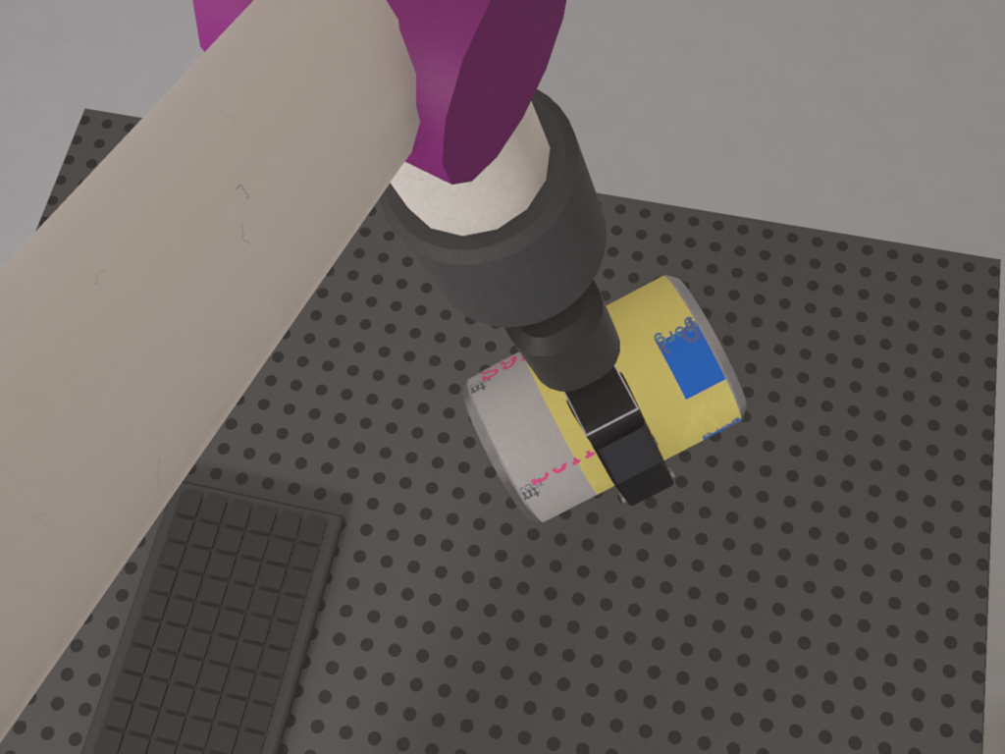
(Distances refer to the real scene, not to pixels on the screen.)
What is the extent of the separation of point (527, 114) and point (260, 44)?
9.3 cm

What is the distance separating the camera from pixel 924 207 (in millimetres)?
1768

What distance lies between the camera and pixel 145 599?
2.640 ft

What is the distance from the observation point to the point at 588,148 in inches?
71.44

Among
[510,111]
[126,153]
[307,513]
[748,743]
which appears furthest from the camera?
[307,513]

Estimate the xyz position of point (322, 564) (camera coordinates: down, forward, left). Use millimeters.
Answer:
(135, 816, 130)

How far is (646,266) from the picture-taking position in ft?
3.02

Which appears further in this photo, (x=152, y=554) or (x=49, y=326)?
(x=152, y=554)

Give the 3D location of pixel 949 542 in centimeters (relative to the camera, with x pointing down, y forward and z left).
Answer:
(12.2, 83.2, -32.9)

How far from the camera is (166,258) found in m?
0.17

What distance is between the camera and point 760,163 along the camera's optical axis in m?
1.80

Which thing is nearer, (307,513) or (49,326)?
(49,326)

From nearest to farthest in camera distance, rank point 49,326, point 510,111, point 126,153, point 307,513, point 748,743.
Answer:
1. point 49,326
2. point 126,153
3. point 510,111
4. point 748,743
5. point 307,513

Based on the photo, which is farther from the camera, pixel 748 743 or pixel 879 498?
pixel 879 498

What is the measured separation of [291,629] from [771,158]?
127.6cm

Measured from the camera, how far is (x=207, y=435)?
0.18 metres

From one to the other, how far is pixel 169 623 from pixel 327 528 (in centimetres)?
12.8

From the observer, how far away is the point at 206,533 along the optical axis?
0.82m

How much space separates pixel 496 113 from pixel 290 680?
61.9cm

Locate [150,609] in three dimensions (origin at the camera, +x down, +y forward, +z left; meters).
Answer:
(0.165, 0.802, 0.249)

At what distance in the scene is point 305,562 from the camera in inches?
32.03

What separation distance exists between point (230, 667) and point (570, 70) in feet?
4.36

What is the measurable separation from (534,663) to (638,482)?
0.42m
